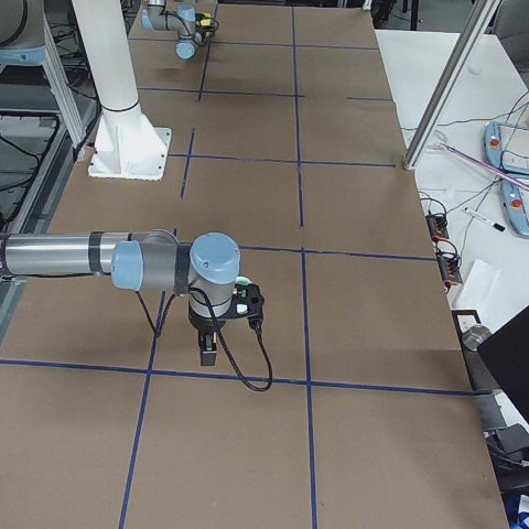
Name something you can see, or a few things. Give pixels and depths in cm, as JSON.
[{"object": "aluminium profile post", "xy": [481, 22], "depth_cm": 101.7}, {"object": "silver metal cylinder", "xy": [475, 335], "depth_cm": 109.9}, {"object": "grabber reacher tool", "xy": [468, 157], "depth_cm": 164.2}]
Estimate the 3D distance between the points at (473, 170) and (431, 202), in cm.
29.1
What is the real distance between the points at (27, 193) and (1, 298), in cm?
62.6
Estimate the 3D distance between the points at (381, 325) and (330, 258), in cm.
24.6
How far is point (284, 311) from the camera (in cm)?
112.3
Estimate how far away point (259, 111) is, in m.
1.644
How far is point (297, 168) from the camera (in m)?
1.452
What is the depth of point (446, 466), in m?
0.901
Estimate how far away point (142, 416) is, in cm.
96.2
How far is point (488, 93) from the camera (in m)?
1.898
